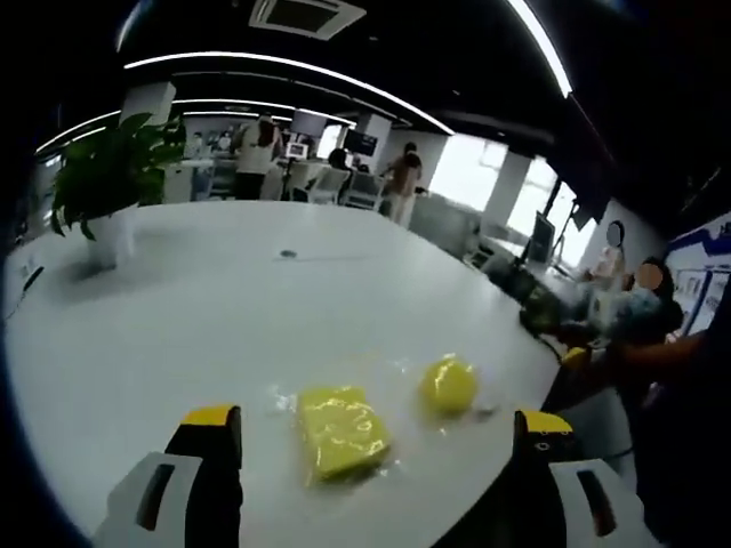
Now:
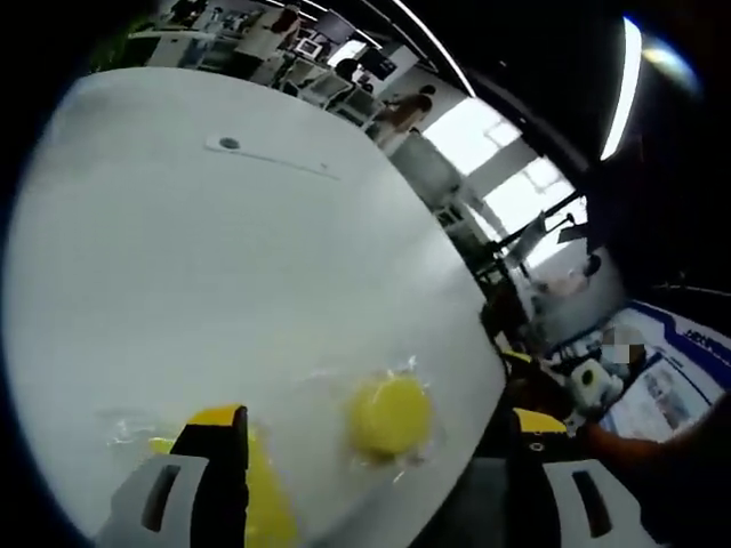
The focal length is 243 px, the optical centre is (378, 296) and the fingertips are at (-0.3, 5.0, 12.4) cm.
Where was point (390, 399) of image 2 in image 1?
[452, 373]
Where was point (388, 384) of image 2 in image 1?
[449, 364]
